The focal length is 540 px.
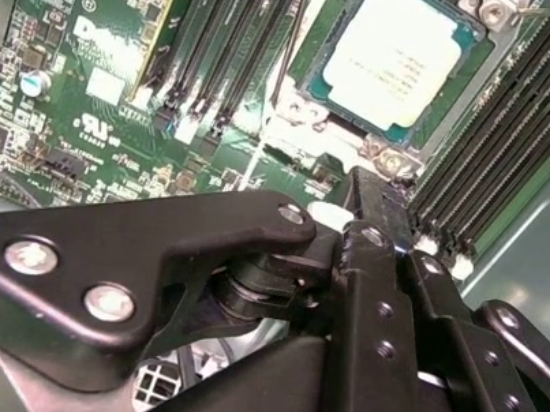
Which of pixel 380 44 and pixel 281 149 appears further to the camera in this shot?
pixel 281 149

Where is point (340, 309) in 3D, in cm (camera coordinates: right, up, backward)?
(1.2, -1.8, -9.4)

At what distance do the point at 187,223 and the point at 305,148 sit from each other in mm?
132

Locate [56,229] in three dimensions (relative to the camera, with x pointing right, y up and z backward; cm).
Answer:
(-3.0, -0.3, -7.8)

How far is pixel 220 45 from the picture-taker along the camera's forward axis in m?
0.216

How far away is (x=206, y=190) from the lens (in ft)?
0.823

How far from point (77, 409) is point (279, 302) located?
0.169 ft

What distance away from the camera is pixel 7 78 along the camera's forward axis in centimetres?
23.5

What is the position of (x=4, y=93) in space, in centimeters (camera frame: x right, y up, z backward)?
(-11.1, 4.6, -23.8)

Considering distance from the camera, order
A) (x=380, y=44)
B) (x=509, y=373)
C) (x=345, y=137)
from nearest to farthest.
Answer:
(x=509, y=373) → (x=380, y=44) → (x=345, y=137)

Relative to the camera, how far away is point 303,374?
0.079 m

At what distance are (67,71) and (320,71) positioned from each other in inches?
4.05

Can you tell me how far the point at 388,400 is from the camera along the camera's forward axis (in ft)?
0.234

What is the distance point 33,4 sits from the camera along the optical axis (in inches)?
8.64

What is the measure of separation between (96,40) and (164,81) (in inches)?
1.25

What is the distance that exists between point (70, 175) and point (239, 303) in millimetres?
169

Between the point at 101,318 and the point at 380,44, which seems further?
the point at 380,44

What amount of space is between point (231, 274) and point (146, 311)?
0.037m

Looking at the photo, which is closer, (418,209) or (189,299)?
(189,299)

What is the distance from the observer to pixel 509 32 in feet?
0.665

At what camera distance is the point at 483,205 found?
0.779 feet

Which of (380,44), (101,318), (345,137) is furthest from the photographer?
(345,137)

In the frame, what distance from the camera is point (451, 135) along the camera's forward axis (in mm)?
226
